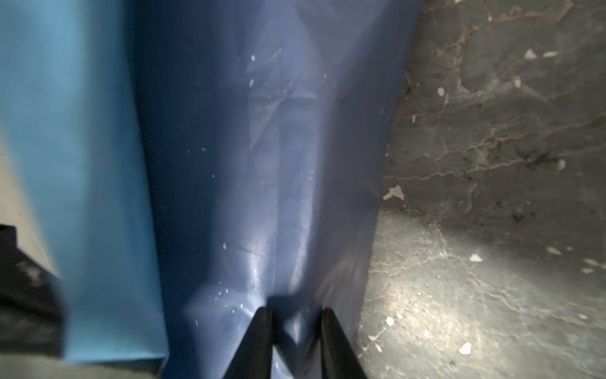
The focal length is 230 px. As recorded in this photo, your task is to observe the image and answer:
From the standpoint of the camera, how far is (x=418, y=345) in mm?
135

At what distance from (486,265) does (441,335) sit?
0.044 metres

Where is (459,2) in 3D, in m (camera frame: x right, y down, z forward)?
(0.071, -0.079, 0.106)

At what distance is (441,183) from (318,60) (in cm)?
8.8

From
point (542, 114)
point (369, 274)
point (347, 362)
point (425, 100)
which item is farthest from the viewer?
point (369, 274)

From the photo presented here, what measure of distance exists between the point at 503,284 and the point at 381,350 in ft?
0.256

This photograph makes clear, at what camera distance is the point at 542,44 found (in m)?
0.093

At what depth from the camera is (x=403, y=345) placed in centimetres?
14.0

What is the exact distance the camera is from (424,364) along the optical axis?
0.134 metres

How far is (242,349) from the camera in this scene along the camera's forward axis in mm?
72

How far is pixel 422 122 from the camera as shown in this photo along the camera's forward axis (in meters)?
0.120

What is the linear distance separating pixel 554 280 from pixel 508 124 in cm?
6.4

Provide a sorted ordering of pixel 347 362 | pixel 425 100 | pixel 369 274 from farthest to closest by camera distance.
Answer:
1. pixel 369 274
2. pixel 425 100
3. pixel 347 362

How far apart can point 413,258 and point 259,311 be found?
0.288 ft

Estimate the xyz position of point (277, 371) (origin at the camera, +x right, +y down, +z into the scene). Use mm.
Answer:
(-10, 63, 88)

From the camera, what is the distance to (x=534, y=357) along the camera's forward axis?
0.351 feet

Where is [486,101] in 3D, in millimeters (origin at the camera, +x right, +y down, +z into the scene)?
(82, -36, 105)

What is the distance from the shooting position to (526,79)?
0.319ft

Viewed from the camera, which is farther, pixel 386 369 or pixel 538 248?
pixel 386 369

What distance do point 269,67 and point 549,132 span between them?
11.3cm

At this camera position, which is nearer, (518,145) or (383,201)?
(518,145)

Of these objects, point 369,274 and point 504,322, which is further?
point 369,274

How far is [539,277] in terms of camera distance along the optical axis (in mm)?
103
